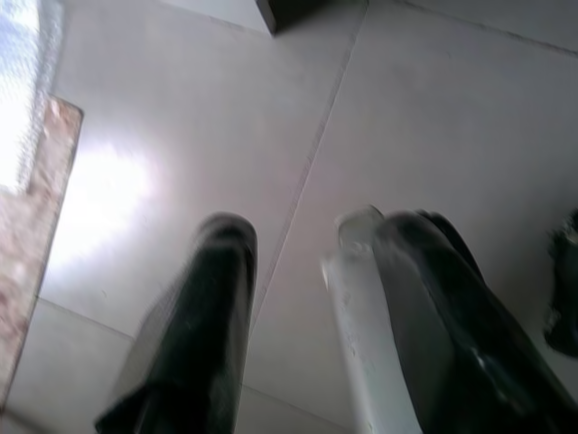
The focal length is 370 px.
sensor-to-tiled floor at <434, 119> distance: 49.6 cm
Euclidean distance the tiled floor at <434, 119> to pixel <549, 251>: 23.5 cm
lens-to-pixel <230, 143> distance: 55.5 cm
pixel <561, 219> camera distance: 48.2 cm
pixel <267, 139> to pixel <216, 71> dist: 12.9 cm
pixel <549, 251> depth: 49.1 cm
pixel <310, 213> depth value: 53.9 cm
